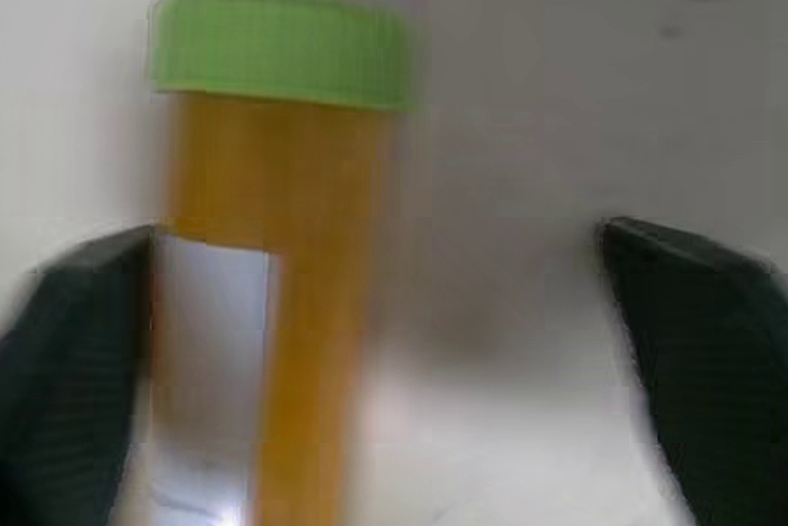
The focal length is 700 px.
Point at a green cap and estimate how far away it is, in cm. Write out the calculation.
Pixel: (223, 43)
Edges: (152, 36), (410, 59)
Apparent size = √((410 − 152)² + (59 − 36)²) = 259 px
True size ≈ 3.2 cm
Depth = focal length × true size / apparent size = 700 × 3.2 / 259 = 8.6 cm
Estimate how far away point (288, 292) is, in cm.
8.2
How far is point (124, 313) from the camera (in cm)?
8.1
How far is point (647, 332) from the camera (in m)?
0.085
